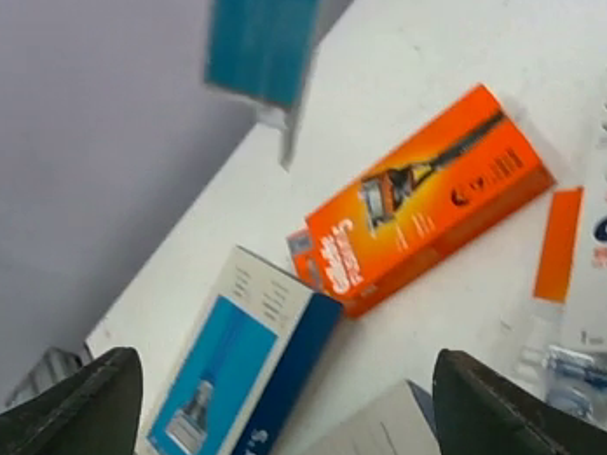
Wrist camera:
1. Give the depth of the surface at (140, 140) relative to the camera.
About 73.2 cm.
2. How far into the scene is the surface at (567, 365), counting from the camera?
About 35.6 cm.
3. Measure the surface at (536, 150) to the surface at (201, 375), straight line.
About 29.5 cm.
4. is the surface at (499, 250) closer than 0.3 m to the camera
No.
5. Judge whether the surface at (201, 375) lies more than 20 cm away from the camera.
Yes.
